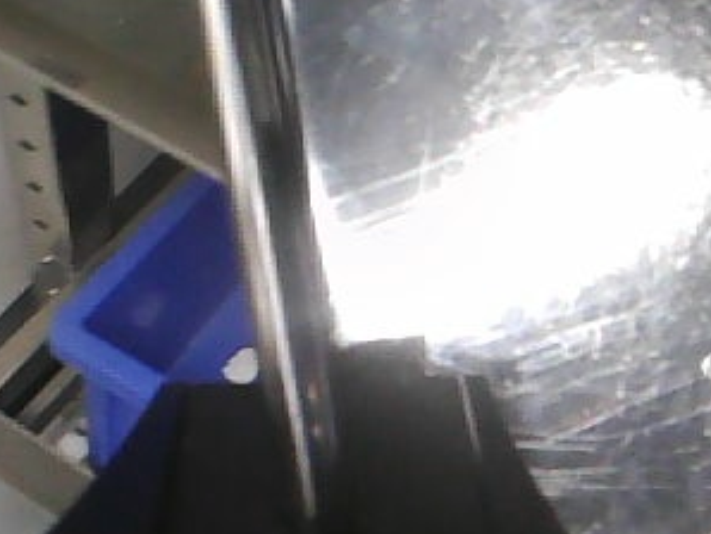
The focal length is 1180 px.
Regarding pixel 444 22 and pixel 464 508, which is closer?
pixel 464 508

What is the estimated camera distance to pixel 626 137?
148 mm

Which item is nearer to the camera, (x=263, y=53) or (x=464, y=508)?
(x=464, y=508)

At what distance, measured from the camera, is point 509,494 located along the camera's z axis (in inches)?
3.69

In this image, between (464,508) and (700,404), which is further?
(700,404)

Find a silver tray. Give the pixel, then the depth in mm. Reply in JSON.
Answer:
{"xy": [640, 75], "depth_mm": 148}

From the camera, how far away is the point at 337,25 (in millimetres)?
144

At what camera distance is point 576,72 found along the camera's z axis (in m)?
0.15

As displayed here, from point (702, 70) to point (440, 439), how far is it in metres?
0.07

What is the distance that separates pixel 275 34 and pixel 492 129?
2.9cm

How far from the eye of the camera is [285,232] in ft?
0.42

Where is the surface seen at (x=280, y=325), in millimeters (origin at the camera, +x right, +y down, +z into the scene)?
(-7, 6, 116)

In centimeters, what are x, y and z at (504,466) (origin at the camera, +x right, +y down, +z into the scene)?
(1.2, 1.6, 9.7)

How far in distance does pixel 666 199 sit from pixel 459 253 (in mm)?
27

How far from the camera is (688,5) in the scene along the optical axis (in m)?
0.15

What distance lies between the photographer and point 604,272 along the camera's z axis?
0.494 ft

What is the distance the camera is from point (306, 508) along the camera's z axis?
9.7cm

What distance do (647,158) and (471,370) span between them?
35 mm
